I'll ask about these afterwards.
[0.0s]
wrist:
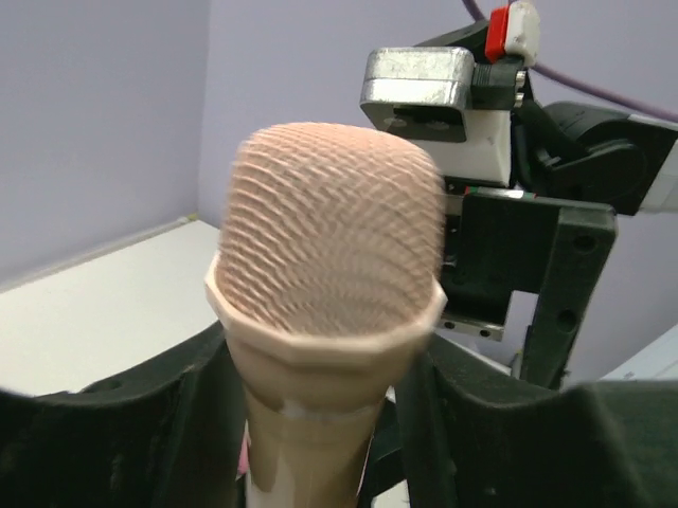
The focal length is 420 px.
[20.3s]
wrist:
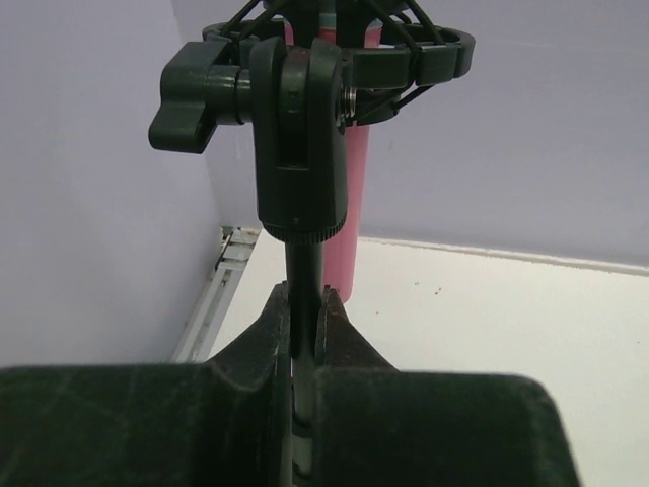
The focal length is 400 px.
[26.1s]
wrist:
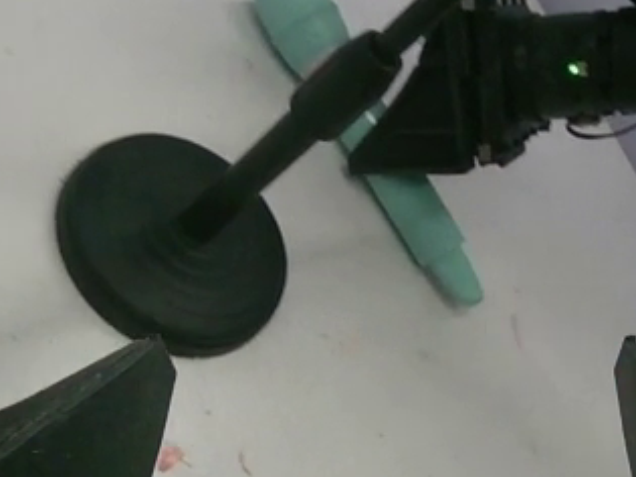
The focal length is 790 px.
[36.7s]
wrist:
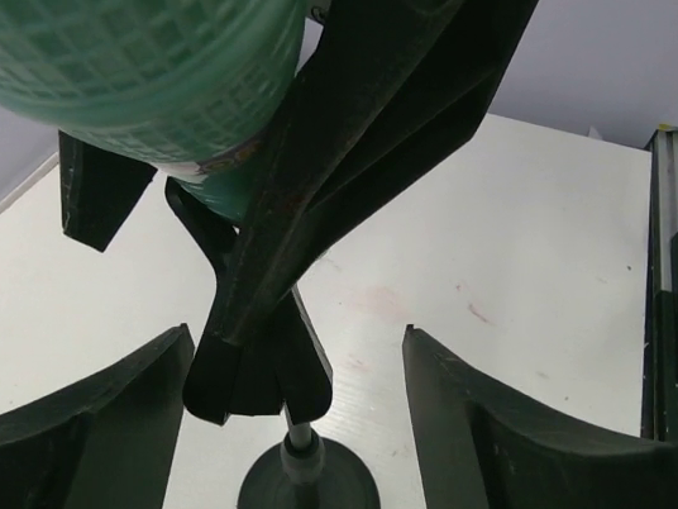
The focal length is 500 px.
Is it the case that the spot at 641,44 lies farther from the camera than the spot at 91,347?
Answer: yes
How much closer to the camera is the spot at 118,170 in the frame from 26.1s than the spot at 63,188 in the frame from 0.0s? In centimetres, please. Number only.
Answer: 28.5
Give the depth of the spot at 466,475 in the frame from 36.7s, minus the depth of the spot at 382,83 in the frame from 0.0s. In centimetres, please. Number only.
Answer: -7.0
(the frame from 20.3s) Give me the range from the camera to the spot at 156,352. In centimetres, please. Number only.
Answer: 38.6
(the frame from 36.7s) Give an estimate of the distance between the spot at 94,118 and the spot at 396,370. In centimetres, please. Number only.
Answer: 41.7
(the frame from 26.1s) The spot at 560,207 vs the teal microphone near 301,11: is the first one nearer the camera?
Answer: no
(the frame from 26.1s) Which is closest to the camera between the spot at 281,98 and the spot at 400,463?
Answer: spot at 400,463
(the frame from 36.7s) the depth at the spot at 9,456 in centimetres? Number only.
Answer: 5.9
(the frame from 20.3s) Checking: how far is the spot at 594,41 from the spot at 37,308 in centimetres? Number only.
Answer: 47.3
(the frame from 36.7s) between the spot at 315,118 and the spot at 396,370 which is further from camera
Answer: spot at 396,370
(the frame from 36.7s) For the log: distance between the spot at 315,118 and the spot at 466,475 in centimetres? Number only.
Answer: 6.6
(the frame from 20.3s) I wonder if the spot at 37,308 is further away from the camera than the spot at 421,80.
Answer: yes
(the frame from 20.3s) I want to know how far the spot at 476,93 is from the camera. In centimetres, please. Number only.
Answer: 38.3
